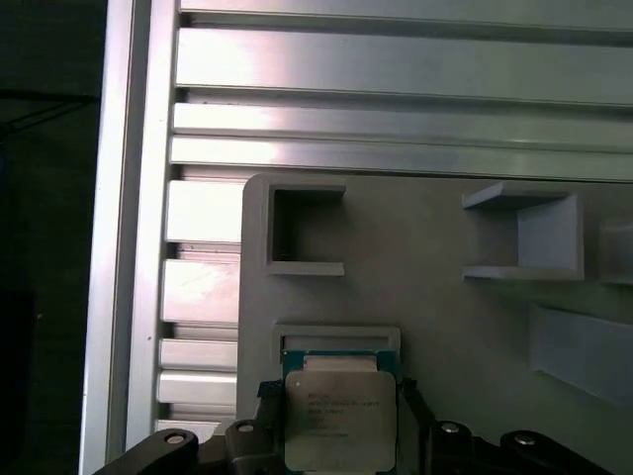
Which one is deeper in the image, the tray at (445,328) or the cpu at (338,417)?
tray
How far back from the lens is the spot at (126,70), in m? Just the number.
0.20
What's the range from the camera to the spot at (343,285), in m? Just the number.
0.19
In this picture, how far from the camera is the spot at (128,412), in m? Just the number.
0.19
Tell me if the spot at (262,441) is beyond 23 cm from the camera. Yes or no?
No
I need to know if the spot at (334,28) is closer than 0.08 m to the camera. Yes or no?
No
